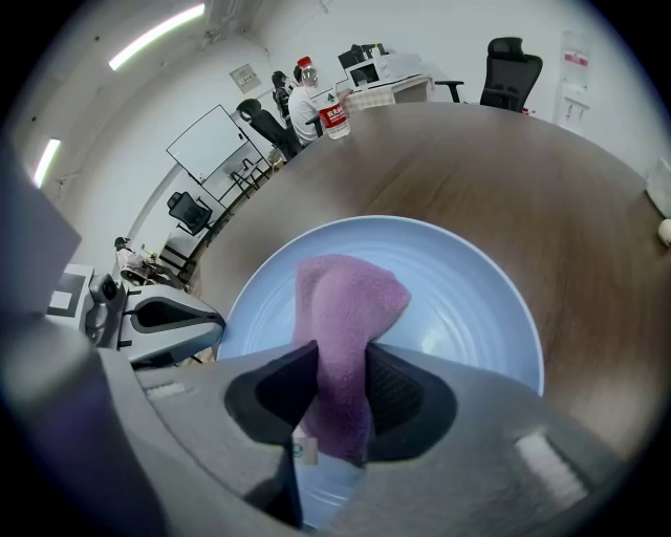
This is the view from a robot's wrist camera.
(1) please estimate depth for point (470,172)
Use centimeters. Answer in JSON.
Solution: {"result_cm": 15.3}
(2) Does the gap between the lens and point (293,320) exceed 7.7 centimetres? Answer in JSON.
Solution: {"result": true}
(3) Identify whichever of point (266,130) and point (354,151) lies farther from the camera. Answer in JSON.
Solution: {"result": "point (266,130)"}
(4) Farther one, point (334,346) or point (419,205)? Answer in JSON.
Solution: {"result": "point (419,205)"}
(5) So how far away from us is point (412,129) in this picture? Use centimeters. Answer in JSON.
Solution: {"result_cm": 25.9}
